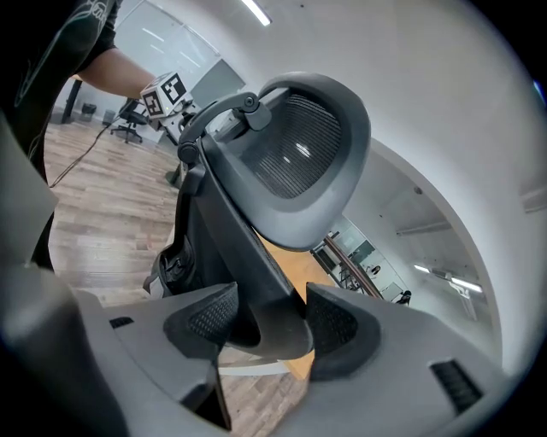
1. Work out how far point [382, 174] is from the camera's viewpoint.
about 3.37 meters
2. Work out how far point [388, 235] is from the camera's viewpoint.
about 4.59 meters
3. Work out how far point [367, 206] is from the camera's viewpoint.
about 4.90 meters
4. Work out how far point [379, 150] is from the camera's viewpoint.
about 1.20 meters
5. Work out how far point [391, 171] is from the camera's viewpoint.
about 3.02 meters
